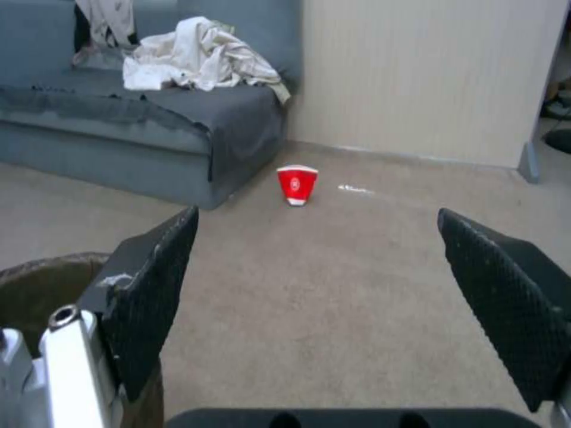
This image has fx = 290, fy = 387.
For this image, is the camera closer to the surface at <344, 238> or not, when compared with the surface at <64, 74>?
yep
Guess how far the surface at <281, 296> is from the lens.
about 732 mm
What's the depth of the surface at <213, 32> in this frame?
about 1243 mm
